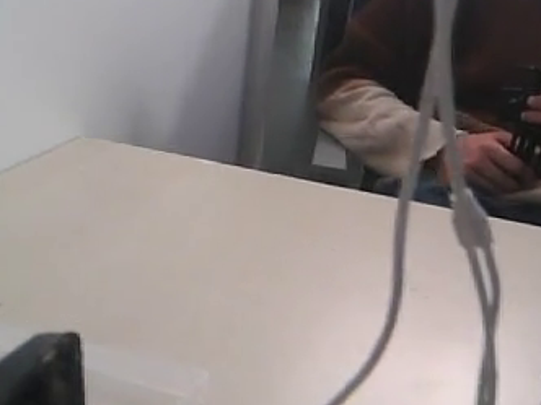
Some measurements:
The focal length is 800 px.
Checking the spot at pixel (186, 179) against the spot at pixel (522, 334), the farther from the camera turns out to be the spot at pixel (186, 179).
The spot at pixel (533, 257) and the spot at pixel (70, 80) differ in depth, and the closer of them is the spot at pixel (533, 257).
The real-world distance between the spot at pixel (186, 179) and the spot at pixel (538, 327) is approximately 366 millimetres.
In this photo, of the spot at pixel (538, 327) and the spot at pixel (540, 150), the one closer to the camera is the spot at pixel (538, 327).
The spot at pixel (483, 4) sits 1102 millimetres from the camera.
